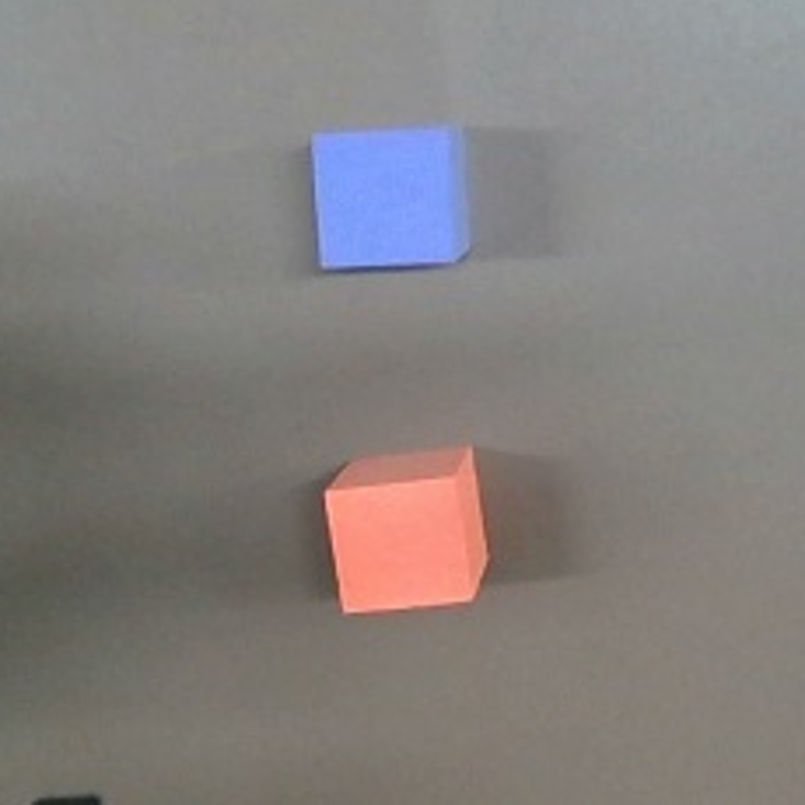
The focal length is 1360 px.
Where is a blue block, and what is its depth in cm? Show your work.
Position in the image: (386, 183)
Opposite edges: (315, 203), (465, 193)
Apparent size = √((465 - 315)² + (203 - 193)²) = 150 px
True size ≈ 6.7 cm
Depth = focal length × true size / apparent size = 1360 × 6.7 / 150 = 60.7 cm
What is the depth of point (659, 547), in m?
0.687
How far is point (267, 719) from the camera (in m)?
0.710
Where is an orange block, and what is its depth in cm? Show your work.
Position in the image: (400, 509)
Opposite edges: (329, 540), (482, 523)
Apparent size = √((482 - 329)² + (540 - 523)²) = 154 px
True size ≈ 7.1 cm
Depth = focal length × true size / apparent size = 1360 × 7.1 / 154 = 62.7 cm
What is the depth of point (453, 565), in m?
0.630
